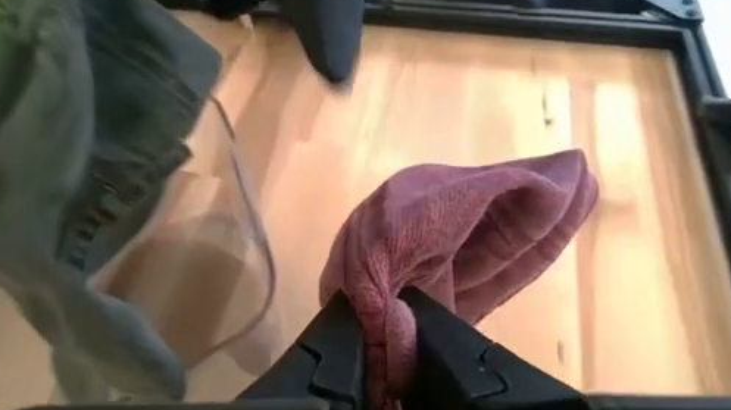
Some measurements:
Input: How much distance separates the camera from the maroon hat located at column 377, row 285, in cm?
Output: Its depth is about 9.0 cm.
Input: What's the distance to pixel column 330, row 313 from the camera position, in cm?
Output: The camera is 8.6 cm from pixel column 330, row 313.
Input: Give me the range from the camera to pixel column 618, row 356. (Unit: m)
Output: Its depth is about 0.291 m.
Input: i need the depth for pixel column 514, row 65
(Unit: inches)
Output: Roughly 18.1 in.
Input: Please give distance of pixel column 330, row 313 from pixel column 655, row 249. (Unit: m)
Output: About 0.325 m, straight-line.
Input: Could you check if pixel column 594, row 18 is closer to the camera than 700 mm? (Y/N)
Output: Y
